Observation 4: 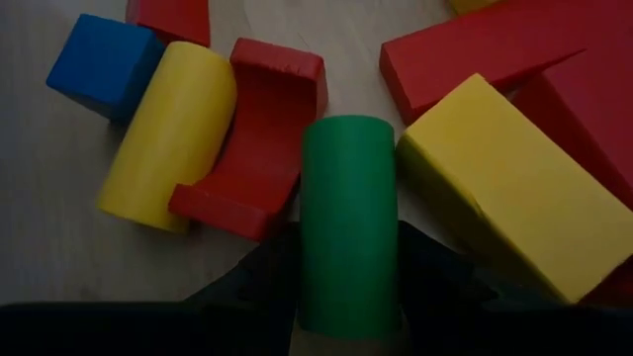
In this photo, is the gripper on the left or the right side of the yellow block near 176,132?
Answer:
right
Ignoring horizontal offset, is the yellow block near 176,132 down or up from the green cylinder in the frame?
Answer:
up
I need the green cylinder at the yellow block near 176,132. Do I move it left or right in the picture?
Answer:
left
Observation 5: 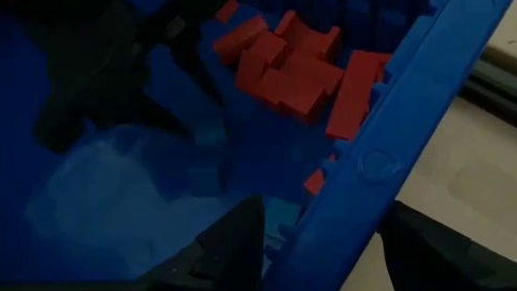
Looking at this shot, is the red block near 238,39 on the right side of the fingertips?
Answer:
no
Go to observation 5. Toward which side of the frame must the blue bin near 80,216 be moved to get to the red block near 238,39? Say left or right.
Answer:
right
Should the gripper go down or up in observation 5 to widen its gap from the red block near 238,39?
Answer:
down
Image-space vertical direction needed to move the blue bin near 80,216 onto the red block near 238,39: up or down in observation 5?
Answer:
up
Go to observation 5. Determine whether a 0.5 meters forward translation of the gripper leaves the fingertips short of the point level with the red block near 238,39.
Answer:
no
